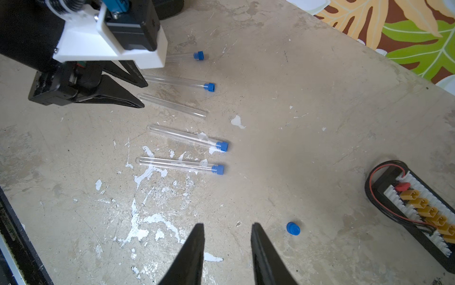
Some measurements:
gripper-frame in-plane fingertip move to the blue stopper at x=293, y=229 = right by 9.9 cm, down by 12.9 cm
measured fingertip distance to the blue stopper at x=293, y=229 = 19.0 cm
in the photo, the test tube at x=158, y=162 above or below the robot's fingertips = above
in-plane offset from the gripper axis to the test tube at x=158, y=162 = left by 12.6 cm, down by 7.4 cm
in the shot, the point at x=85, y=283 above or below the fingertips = below
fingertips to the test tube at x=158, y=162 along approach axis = 18.2 cm
